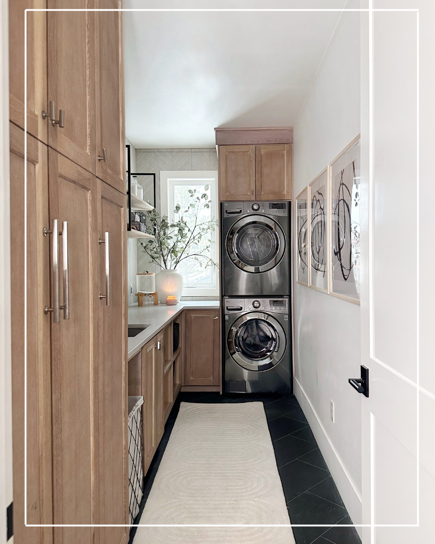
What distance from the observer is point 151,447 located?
8.02 feet

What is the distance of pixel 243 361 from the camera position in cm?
390

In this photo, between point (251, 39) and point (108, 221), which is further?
point (251, 39)

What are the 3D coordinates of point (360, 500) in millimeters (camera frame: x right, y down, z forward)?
(674, 1078, 1820)

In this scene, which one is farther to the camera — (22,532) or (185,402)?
(185,402)

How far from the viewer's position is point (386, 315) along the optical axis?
3.45 feet

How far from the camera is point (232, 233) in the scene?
12.6 ft

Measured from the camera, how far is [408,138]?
0.89 m

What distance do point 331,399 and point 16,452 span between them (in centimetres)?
200

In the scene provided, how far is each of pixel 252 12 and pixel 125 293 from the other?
1599 millimetres

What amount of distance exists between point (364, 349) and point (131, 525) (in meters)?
1.48

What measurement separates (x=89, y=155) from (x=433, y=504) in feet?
4.35

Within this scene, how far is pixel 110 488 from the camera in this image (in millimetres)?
1500

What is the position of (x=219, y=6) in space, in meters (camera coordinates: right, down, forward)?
(0.01, -1.37, 1.97)

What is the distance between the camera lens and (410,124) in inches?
34.9

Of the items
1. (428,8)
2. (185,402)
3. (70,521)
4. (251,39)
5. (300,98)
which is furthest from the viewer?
(185,402)

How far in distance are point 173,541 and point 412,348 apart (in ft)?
5.13

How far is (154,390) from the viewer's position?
253cm

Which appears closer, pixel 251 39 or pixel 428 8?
pixel 428 8

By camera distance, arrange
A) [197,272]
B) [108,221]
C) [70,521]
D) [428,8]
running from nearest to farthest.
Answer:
[428,8] < [70,521] < [108,221] < [197,272]

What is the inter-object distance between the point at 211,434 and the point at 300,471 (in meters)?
0.78

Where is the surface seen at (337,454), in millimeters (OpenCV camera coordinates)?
(698, 1062, 2237)

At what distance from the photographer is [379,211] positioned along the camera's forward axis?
107cm
